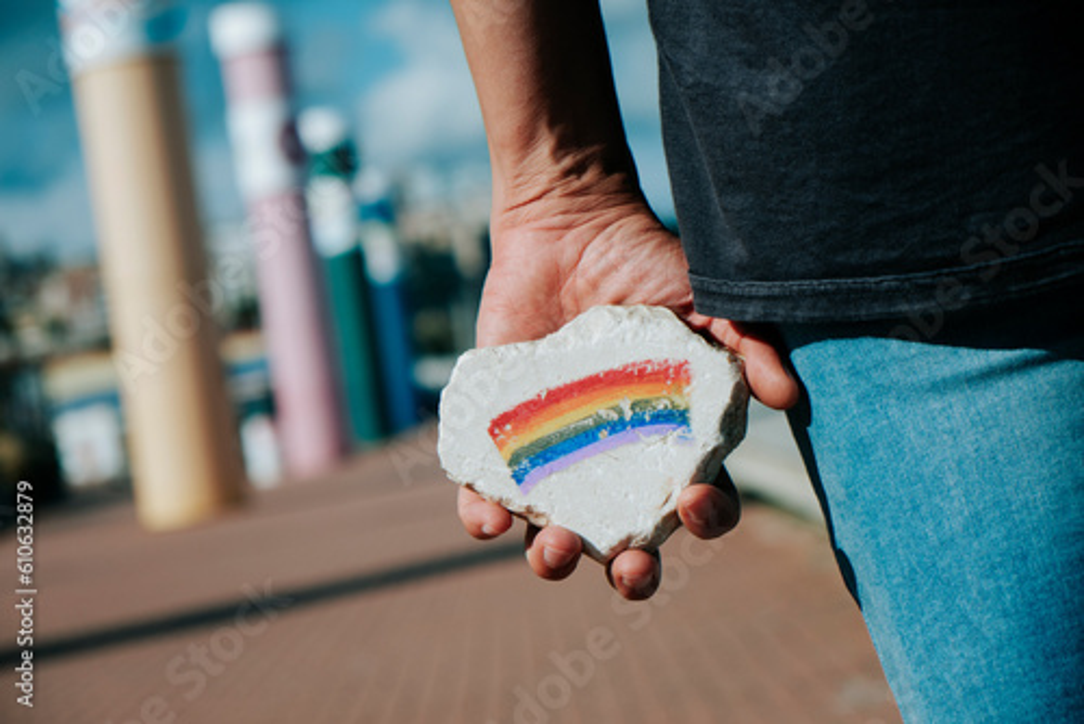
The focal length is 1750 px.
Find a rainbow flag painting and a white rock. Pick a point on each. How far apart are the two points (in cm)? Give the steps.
Rainbow flag painting: pixel (592, 417), depth: about 76.4 cm
White rock: pixel (595, 423), depth: about 76.4 cm
Offset in the image plane: about 0.3 cm
Depth offset = 76.4 - 76.4 = 0.0 cm
Distance = sqrt(offset in the image plane^2 + depth offset^2) = sqrt(0.3^2 + 0.0^2) = 0.3 cm
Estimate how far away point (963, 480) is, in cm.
62.3
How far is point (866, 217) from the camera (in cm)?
62.7
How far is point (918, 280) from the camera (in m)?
0.624
